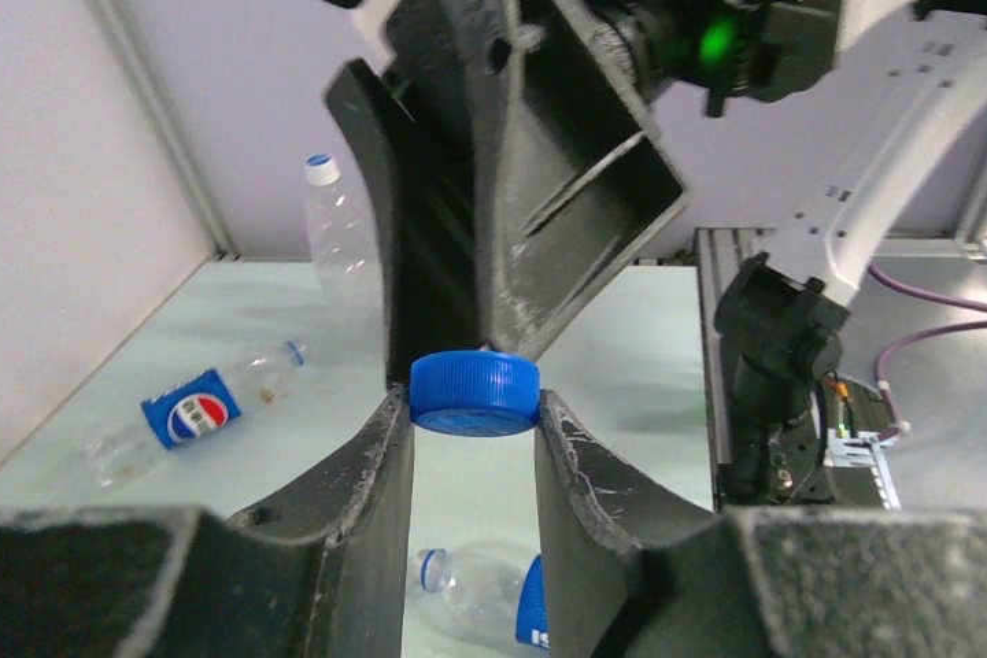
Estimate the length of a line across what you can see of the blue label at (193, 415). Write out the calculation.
True size: about 5.1 cm
Endpoints: (180, 387), (202, 434)
Apparent size = sqrt((202 - 180)^2 + (434 - 387)^2) = 52 px
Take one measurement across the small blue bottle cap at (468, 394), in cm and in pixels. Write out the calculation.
True size: about 2.8 cm
Endpoints: (410, 394), (539, 394)
Apparent size = 539 - 410 = 129 px
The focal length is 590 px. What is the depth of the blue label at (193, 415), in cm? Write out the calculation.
Distance = focal length * true size / apparent size = 590 * 5.1 / 52 = 57.9 cm
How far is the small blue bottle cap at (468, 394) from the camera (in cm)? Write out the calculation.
Distance = focal length * true size / apparent size = 590 * 2.8 / 129 = 12.8 cm
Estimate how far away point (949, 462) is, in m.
0.470
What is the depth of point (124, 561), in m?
0.032
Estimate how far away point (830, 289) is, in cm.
41.1
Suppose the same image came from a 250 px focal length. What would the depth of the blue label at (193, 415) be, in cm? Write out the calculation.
Distance = focal length * true size / apparent size = 250 * 5.1 / 52 = 24.5 cm
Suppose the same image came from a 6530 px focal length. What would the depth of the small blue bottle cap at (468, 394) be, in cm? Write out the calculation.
Distance = focal length * true size / apparent size = 6530 * 2.8 / 129 = 141.7 cm
